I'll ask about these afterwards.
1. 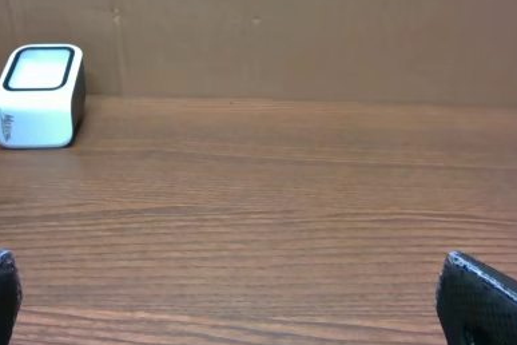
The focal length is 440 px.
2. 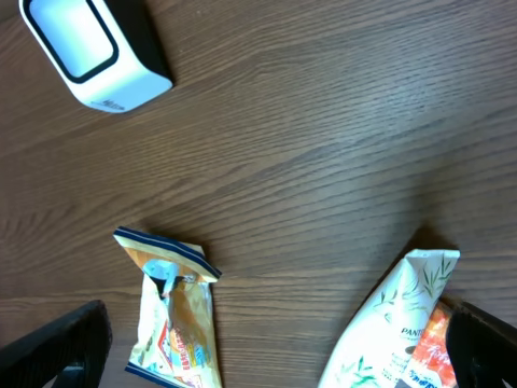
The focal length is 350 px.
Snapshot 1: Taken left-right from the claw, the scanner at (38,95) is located 21.4cm to the left.
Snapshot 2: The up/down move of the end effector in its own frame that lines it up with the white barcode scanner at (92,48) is 5.9cm up.
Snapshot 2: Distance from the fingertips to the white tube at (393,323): 22.0cm.
